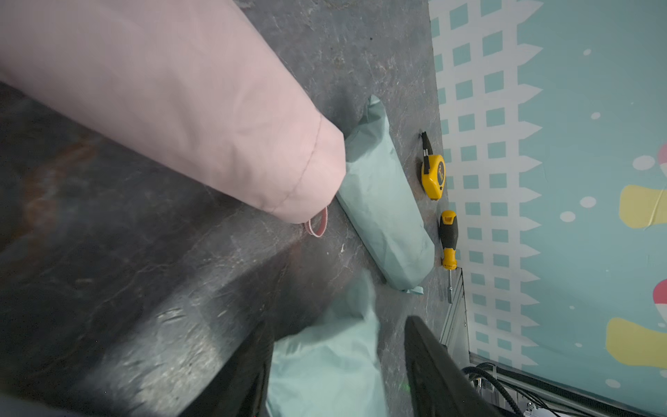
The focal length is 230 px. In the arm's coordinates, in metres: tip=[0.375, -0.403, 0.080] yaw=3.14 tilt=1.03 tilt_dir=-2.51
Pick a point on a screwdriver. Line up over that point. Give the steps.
Screwdriver: at (448, 228)
Spot straight below the gripper: (248, 301)
Offset right in the picture ≈ 0.389 m
Offset up in the picture ≈ 0.026 m
Picture right, in the arm's axes = (cos(yaw), sin(yaw)) = (cos(3.14), sin(3.14)) = (-1.000, 0.002)
Picture up, in the arm's axes = (-sin(yaw), cos(yaw)) = (-0.002, -1.000)
Move = offset right · picture right + offset up · picture up = 0.389 · (-1.000, 0.002) + 0.026 · (-0.002, -1.000) = (-0.389, -0.025) m
Goal = tip + move = (0.375, -0.403) + (-0.389, -0.025) = (-0.014, -0.428) m
Distance to move = √((-0.389)² + (-0.025)²) = 0.390 m
Lined up already (within 0.02 m)? 0.390 ≥ 0.02, so no
